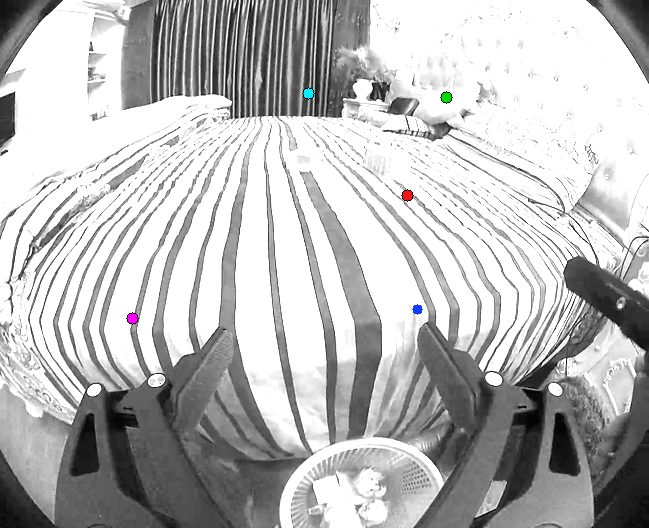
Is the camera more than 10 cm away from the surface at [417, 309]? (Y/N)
Y
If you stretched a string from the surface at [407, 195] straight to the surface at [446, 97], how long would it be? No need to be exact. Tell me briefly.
Roughly 94 cm in a straight line.
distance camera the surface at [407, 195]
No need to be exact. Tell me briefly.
Maybe 38 cm.
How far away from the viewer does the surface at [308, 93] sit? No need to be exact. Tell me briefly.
237 cm, roughly.
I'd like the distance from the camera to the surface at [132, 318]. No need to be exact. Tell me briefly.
Roughly 17 cm.
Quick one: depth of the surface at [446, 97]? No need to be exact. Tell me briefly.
Roughly 88 cm.
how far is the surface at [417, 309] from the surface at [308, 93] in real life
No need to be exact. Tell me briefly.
296 cm
